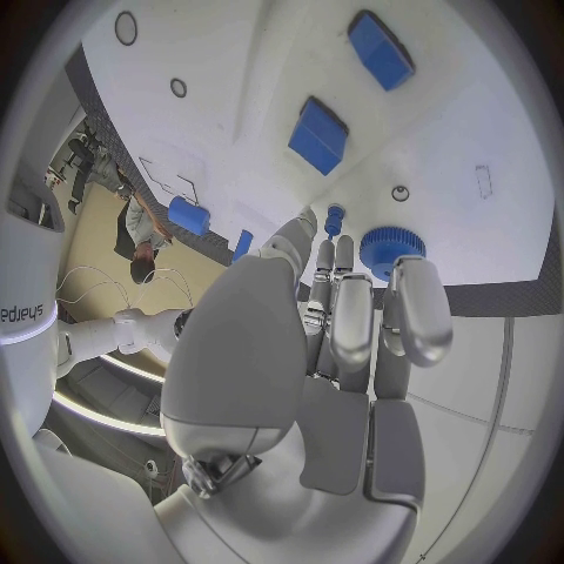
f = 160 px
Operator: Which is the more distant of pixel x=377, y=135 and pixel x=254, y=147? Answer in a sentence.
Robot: Pixel x=254, y=147 sits farther back.
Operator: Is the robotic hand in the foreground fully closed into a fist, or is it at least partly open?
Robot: The hand is at least partly open, with its fingers extended toward the table.
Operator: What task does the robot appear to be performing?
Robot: Handling small parts on a table
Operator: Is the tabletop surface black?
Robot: No, it is white.
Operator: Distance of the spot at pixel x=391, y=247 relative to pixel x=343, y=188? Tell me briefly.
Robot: 5.0 centimetres or so.
